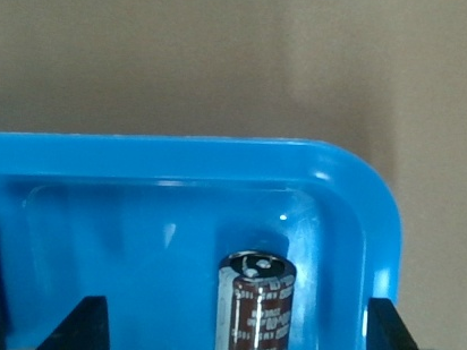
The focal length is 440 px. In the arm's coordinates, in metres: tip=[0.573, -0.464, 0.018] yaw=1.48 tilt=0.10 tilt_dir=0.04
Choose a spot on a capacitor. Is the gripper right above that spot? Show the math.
Capacitor: pixel (254, 321)
Where the gripper would land: (237, 321)
Error right in the image ≈ 0.007 m
Error up in the image ≈ 0.005 m
Image right, in the arm's axes = (cos(yaw), sin(yaw)) = (cos(1.48), sin(1.48)) = (0.091, 0.996)
Image up, in the arm's axes = (-sin(yaw), cos(yaw)) = (-0.996, 0.091)
Move = error right · image right + error up · image up = 0.007 · (0.091, 0.996) + 0.005 · (-0.996, 0.091) = (-0.004, 0.007) m
New position = tip + move = (0.573, -0.464) + (-0.004, 0.007) = (0.569, -0.457) m
Length of the move = √((-0.004)² + 0.007²) = 0.008 m
Lined up (within 0.02 m)? 0.008 < 0.02, so yes
